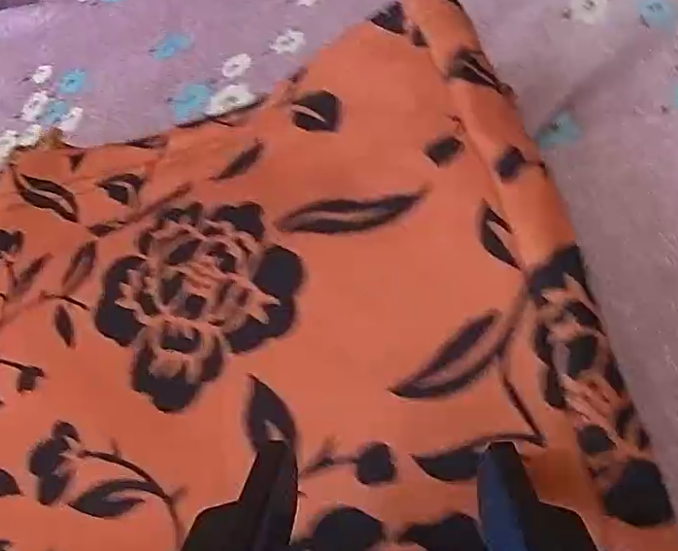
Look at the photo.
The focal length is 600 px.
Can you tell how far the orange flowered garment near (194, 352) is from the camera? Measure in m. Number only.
0.176
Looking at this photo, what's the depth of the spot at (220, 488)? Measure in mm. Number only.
150
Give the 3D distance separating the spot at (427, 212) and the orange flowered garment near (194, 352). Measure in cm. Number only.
8.1
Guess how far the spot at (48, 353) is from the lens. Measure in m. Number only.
0.192
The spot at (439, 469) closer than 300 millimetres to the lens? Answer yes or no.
yes
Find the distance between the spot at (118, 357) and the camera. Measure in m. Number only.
0.184
